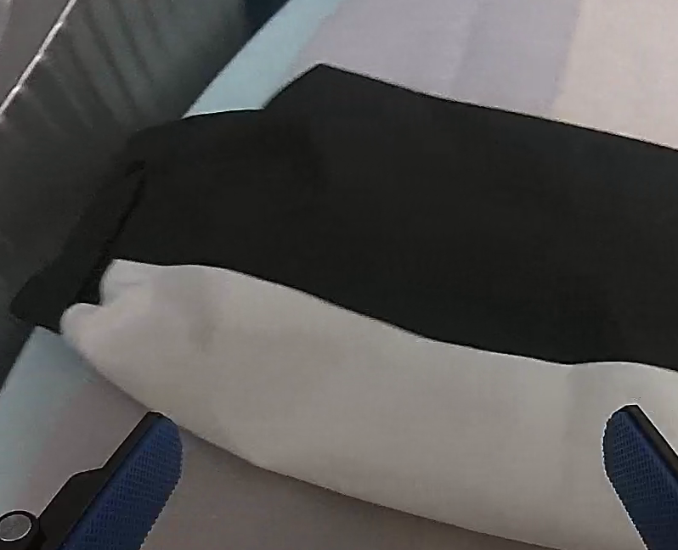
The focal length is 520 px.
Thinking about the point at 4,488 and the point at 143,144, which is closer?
the point at 4,488

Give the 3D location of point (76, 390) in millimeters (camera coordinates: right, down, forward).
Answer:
(-109, 46, 193)

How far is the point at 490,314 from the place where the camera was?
0.585 feet

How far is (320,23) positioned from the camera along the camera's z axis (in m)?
0.29

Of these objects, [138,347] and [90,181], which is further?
[90,181]

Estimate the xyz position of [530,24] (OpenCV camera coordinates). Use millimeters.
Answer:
(109, -148, 268)

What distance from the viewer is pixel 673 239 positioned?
0.624 feet

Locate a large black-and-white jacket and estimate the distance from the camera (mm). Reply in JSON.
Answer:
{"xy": [481, 245], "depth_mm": 191}

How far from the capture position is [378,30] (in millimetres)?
278

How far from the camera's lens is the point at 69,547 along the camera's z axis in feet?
0.21

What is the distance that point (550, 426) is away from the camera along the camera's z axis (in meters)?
0.15

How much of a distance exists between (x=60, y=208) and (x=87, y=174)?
0.079ft

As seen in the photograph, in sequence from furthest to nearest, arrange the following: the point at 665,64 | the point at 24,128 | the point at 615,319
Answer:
the point at 665,64 > the point at 24,128 > the point at 615,319

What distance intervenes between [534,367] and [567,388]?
0.01 m

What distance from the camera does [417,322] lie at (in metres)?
0.18

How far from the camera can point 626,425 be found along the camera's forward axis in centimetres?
9.3

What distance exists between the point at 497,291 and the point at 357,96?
4.09 inches

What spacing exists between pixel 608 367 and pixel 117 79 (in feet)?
0.88
